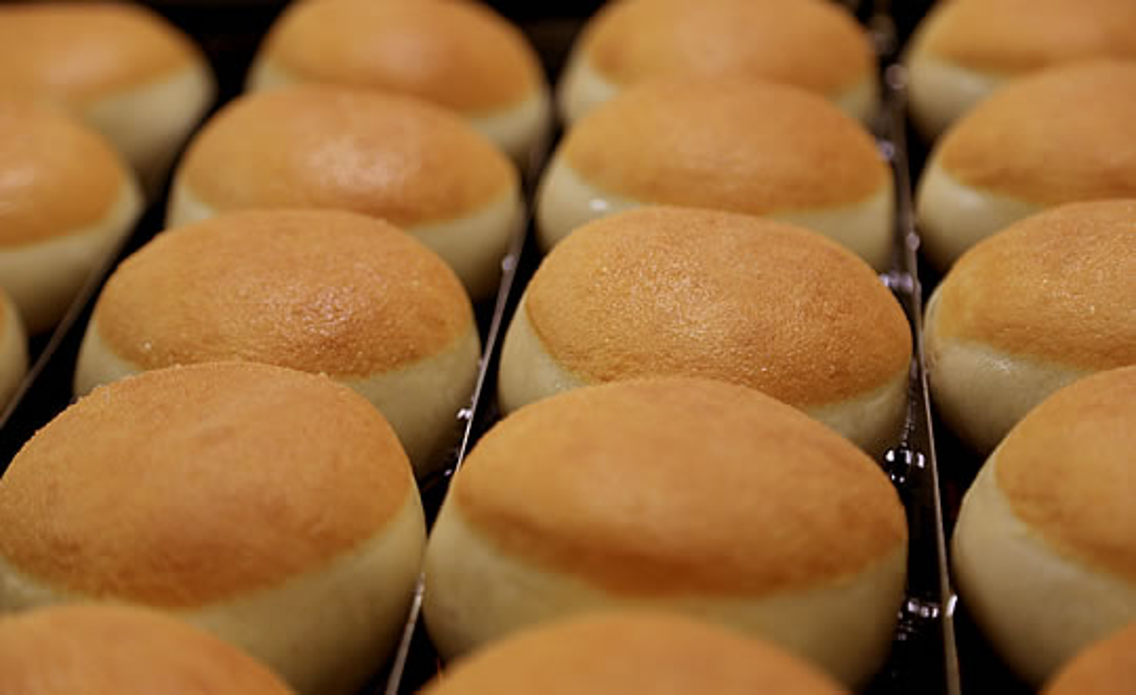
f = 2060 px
the soft dimpled bun at (714, 319) z-depth	458mm.
distance from camera to the surface at (394, 508)	423mm.
estimated depth of the bread roll at (672, 523)	384mm.
the surface at (1090, 449) range from camera	410mm.
camera-nearest of the surface at (386, 253) and the surface at (651, 491)	The surface at (651, 491).
